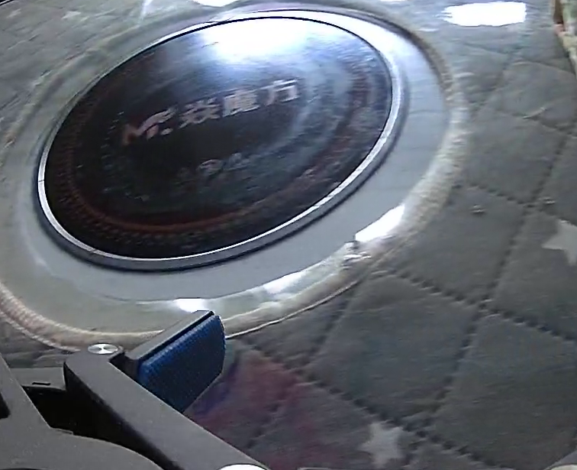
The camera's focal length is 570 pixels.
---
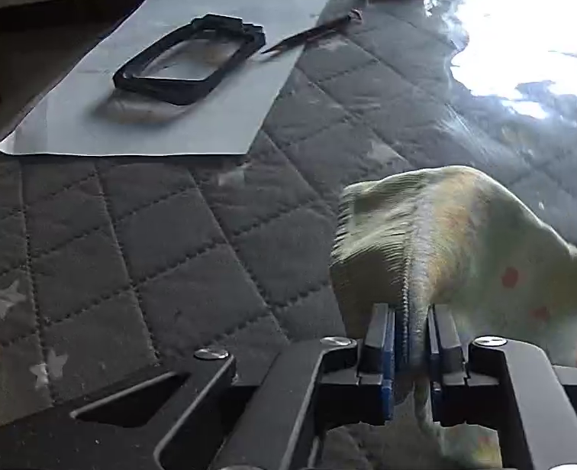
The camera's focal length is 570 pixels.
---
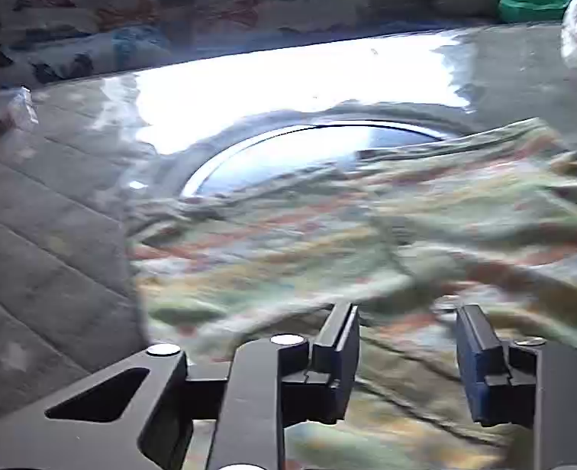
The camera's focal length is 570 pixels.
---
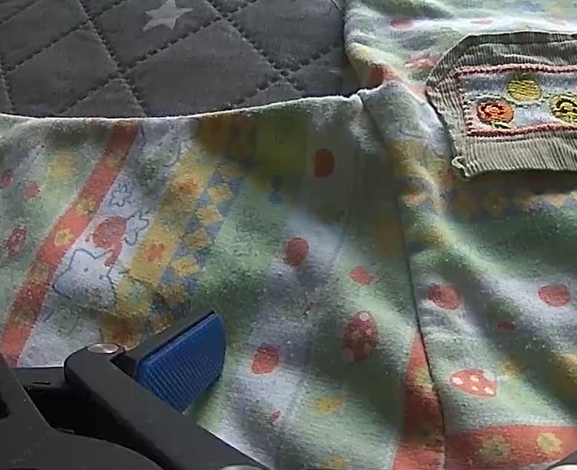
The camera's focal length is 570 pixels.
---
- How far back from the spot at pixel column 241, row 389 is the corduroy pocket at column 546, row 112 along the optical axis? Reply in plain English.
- The additional distance from the camera to the corduroy pocket at column 546, row 112, beyond the spot at pixel column 241, row 389, is 3.2 cm.
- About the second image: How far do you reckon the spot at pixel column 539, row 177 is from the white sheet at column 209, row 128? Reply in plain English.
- The white sheet at column 209, row 128 lies at a distance from the spot at pixel column 539, row 177 of about 20.5 cm.
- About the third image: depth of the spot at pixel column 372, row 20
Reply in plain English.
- The image puts the spot at pixel column 372, row 20 at a depth of 182.2 cm.
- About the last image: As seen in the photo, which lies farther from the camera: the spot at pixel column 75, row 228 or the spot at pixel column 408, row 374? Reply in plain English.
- As for the spot at pixel column 75, row 228 and the spot at pixel column 408, row 374, the farther away is the spot at pixel column 75, row 228.
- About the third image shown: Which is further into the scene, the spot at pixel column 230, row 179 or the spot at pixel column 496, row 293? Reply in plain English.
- Seen from the camera, of the spot at pixel column 230, row 179 and the spot at pixel column 496, row 293 the further one is the spot at pixel column 230, row 179.
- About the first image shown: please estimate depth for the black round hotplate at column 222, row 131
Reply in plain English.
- Looking through the camera, the black round hotplate at column 222, row 131 is about 32.1 cm away.
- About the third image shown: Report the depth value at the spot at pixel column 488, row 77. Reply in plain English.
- Relative to the camera, the spot at pixel column 488, row 77 sits at a depth of 55.9 cm.
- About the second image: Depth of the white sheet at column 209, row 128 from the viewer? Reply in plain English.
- In camera coordinates, the white sheet at column 209, row 128 has a depth of 36.1 cm.
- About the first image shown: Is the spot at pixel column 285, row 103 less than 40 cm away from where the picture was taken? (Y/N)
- Y
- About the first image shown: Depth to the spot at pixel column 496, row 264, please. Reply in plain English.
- The distance between the lens and the spot at pixel column 496, row 264 is 21.9 cm.
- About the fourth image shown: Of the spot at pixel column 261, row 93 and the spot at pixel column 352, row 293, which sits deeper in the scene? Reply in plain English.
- Comparing the spot at pixel column 352, row 293 and the spot at pixel column 261, row 93, the more distant object is the spot at pixel column 261, row 93.
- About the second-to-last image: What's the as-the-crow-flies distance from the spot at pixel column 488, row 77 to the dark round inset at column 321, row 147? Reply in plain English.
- The distance separating the spot at pixel column 488, row 77 and the dark round inset at column 321, row 147 is roughly 22.9 cm.
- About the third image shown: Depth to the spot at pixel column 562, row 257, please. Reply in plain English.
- The distance between the lens and the spot at pixel column 562, row 257 is 30.2 cm.
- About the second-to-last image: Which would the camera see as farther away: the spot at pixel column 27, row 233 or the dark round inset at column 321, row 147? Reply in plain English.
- Comparing how far the spot at pixel column 27, row 233 and the dark round inset at column 321, row 147 are from the camera, the farther is the dark round inset at column 321, row 147.
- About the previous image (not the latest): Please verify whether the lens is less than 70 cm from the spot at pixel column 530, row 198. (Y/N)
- Y
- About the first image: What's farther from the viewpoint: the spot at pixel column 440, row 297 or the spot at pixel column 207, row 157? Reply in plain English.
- For the spot at pixel column 440, row 297 versus the spot at pixel column 207, row 157, the deeper object is the spot at pixel column 207, row 157.
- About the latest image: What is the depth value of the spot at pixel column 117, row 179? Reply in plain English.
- From the lens, the spot at pixel column 117, row 179 is about 19.9 cm away.
